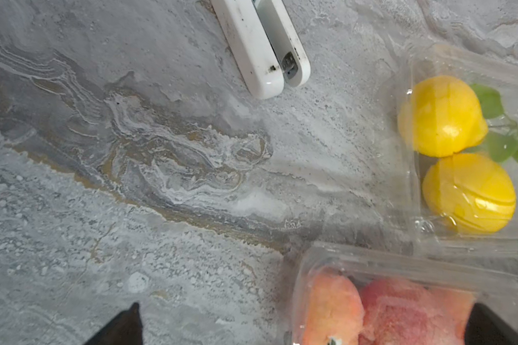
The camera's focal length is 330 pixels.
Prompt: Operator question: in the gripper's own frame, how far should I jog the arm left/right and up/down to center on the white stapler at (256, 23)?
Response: 3.0 cm to the left and 5.0 cm up

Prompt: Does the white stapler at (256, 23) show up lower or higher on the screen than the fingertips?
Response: higher

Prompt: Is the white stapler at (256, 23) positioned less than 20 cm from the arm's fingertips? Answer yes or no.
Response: yes

